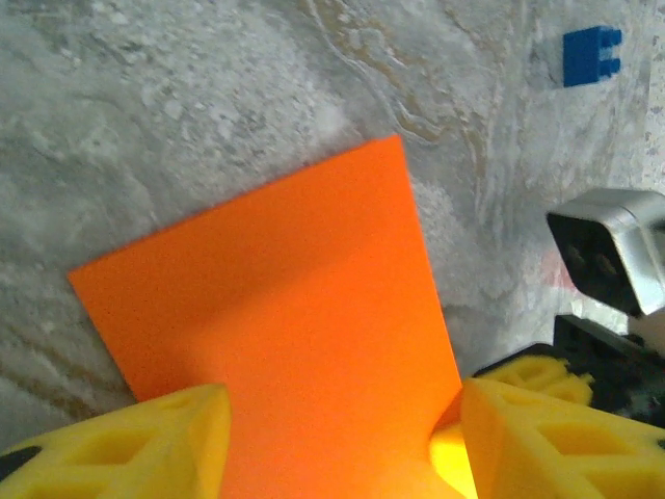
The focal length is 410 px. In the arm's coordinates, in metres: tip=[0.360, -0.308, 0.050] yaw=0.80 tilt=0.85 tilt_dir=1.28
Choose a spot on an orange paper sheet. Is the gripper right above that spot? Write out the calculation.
Orange paper sheet: pixel (292, 295)
Going straight down, the gripper lands at: (267, 367)
Offset right in the picture ≈ 0.008 m
Offset up in the picture ≈ 0.019 m
Picture right, in the arm's axes = (cos(yaw), sin(yaw)) = (cos(0.80), sin(0.80)) = (0.697, 0.717)
Picture up, in the arm's axes = (-sin(yaw), cos(yaw)) = (-0.717, 0.697)
Move = offset right × picture right + offset up × picture up = 0.008 × (0.697, 0.717) + 0.019 × (-0.717, 0.697) = (-0.008, 0.019) m
Goal = tip + move = (0.360, -0.308) + (-0.008, 0.019) = (0.352, -0.289) m
Distance to move = √((-0.008)² + 0.019²) = 0.021 m
Lined up (within 0.02 m)? 0.021 ≥ 0.02, so no
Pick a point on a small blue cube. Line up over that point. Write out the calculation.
Small blue cube: pixel (589, 61)
Going straight down, the gripper lands at: (267, 367)
Offset right in the picture ≈ 0.222 m
Offset up in the picture ≈ 0.133 m
Picture right, in the arm's axes = (cos(yaw), sin(yaw)) = (cos(0.80), sin(0.80)) = (0.697, 0.717)
Picture up, in the arm's axes = (-sin(yaw), cos(yaw)) = (-0.717, 0.697)
Move = offset right × picture right + offset up × picture up = 0.222 × (0.697, 0.717) + 0.133 × (-0.717, 0.697) = (0.059, 0.252) m
Goal = tip + move = (0.360, -0.308) + (0.059, 0.252) = (0.419, -0.056) m
Distance to move = √(0.059² + 0.252²) = 0.259 m
Lined up before moving (within 0.02 m)? 0.259 ≥ 0.02, so no
